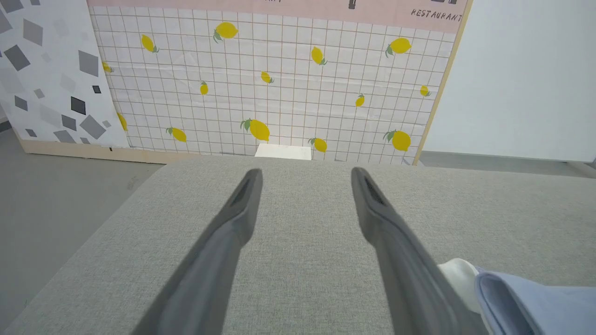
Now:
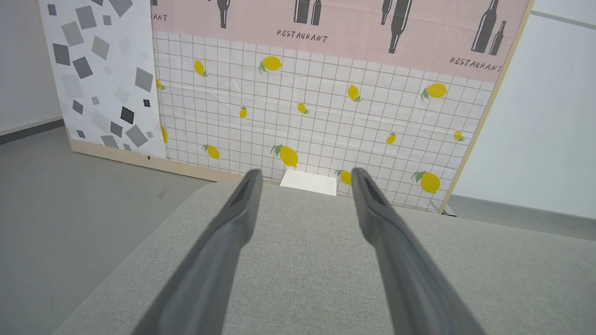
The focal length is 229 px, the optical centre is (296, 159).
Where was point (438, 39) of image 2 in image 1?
out of view
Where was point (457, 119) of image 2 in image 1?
[422, 74]
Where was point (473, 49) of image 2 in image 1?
[432, 0]
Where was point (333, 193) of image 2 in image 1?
[309, 162]
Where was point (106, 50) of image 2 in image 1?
[40, 35]
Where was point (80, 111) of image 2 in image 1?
[25, 108]
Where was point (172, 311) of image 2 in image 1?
on the gripper
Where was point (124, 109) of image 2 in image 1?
[73, 99]
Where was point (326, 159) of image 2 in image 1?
[298, 129]
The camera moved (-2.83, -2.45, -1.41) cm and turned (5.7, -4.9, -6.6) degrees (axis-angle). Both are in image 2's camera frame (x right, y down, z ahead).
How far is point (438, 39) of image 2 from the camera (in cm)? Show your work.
Match in image 1: out of view, so can't triangulate
Depth ≈ 69.7 cm
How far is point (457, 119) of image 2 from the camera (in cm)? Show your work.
Match in image 1: (422, 74)
Lens distortion: small
Corrected for the turn = (422, 74) rotated by (-5.7, 4.9, 6.6) degrees = (453, 112)
Shift in y = 112 - 119 = -7 px, too small to triangulate
Depth ≈ 77.8 cm
